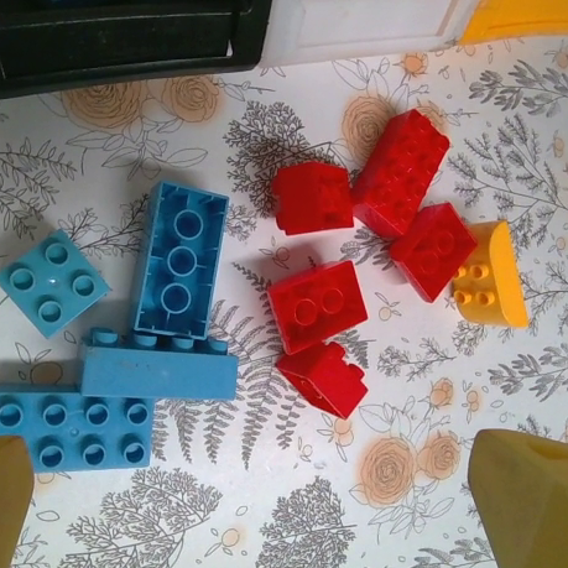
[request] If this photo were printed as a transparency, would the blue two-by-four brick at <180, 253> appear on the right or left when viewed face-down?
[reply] right
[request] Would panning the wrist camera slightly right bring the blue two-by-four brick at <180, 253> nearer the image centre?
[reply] no
